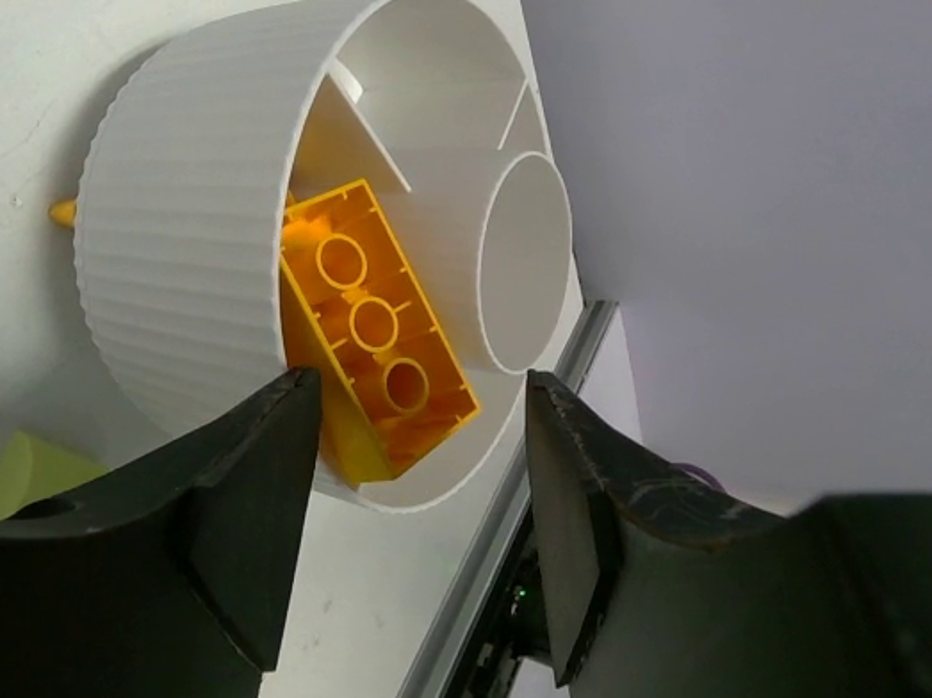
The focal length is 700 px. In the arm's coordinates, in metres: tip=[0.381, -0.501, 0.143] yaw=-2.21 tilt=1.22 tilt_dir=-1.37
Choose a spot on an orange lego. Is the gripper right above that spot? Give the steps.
Orange lego: at (373, 324)
Going straight down, the gripper lands at: (362, 375)
Error right in the image: about 0.007 m
Error up in the image: about 0.010 m
Image right, in the arm's axes = (cos(yaw), sin(yaw)) = (cos(-2.21), sin(-2.21)) = (-0.597, -0.803)
Image up, in the arm's axes = (-sin(yaw), cos(yaw)) = (0.803, -0.597)
Move = error right * image right + error up * image up = 0.007 * (-0.597, -0.803) + 0.010 * (0.803, -0.597) = (0.004, -0.012) m
Target = tip + move = (0.381, -0.501) + (0.004, -0.012) = (0.385, -0.513) m
Length of the move = sqrt(0.004^2 + (-0.012)^2) = 0.013 m
Lined up (within 0.02 m)? 0.013 < 0.02, so yes
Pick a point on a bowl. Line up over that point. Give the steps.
Bowl: at (182, 251)
Going straight down, the gripper lands at: (362, 375)
Error right in the image: about -0.019 m
Error up in the image: about 0.028 m
Image right, in the arm's axes = (cos(yaw), sin(yaw)) = (cos(-2.21), sin(-2.21)) = (-0.597, -0.803)
Image up, in the arm's axes = (-sin(yaw), cos(yaw)) = (0.803, -0.597)
Move = error right * image right + error up * image up = -0.019 * (-0.597, -0.803) + 0.028 * (0.803, -0.597) = (0.034, -0.001) m
Target = tip + move = (0.381, -0.501) + (0.034, -0.001) = (0.415, -0.502) m
Length of the move = sqrt(0.034^2 + (-0.001)^2) = 0.034 m
Lined up before moving (within 0.02 m)? 0.034 >= 0.02, so no
